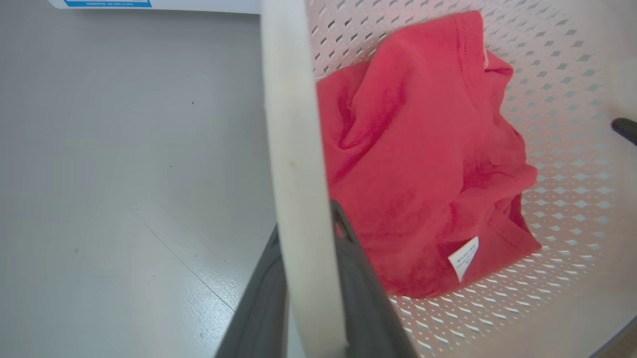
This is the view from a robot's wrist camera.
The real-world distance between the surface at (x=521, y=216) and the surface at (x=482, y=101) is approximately ten centimetres.
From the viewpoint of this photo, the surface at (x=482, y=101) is eighteen centimetres away.
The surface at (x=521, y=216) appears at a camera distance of nineteen centimetres.
